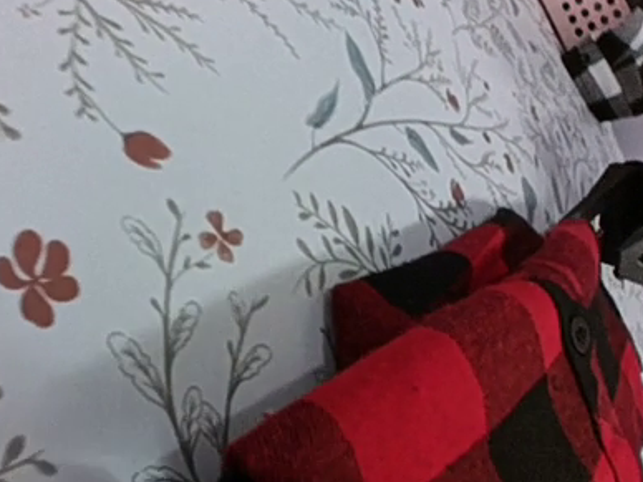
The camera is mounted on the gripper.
Subtracting the depth of the surface at column 48, row 148 from that of the surface at column 292, row 318 gives 3.7 cm.
Subtracting the depth of the surface at column 347, row 260 from that of the surface at column 537, row 128 gives 19.3 cm.
Subtracting the depth of the surface at column 454, row 381 from that of the surface at column 287, row 32 gives 5.4 cm.
The real-world distance between the surface at column 48, row 148 and the surface at column 408, row 80 is approximately 16.1 cm.
The surface at column 408, row 80 lies at roughly 22.6 cm from the camera.
Taking depth into account, the surface at column 287, row 32 and the surface at column 537, row 128 are 23.9 cm apart.
